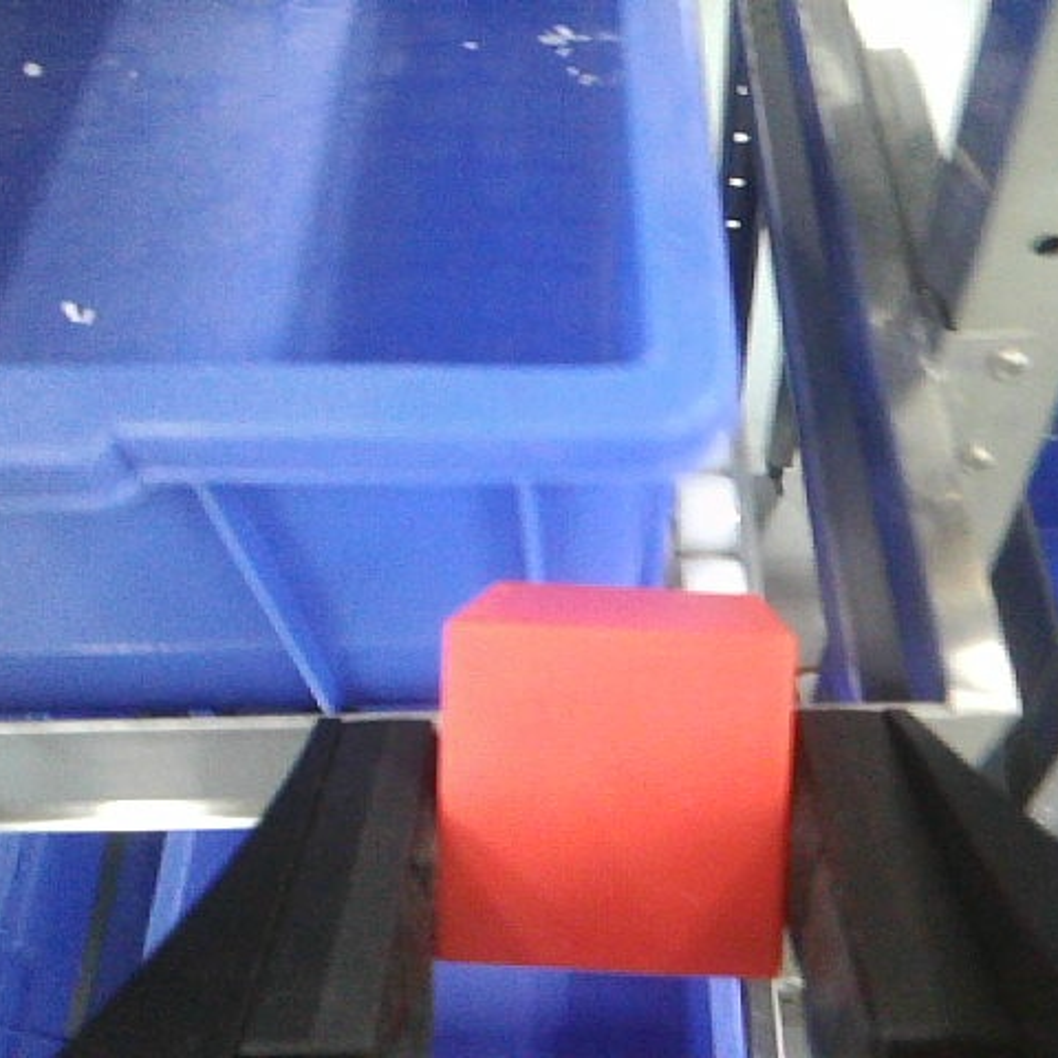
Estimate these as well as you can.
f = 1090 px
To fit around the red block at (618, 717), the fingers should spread 0.033 metres.
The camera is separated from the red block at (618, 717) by 0.101 metres.
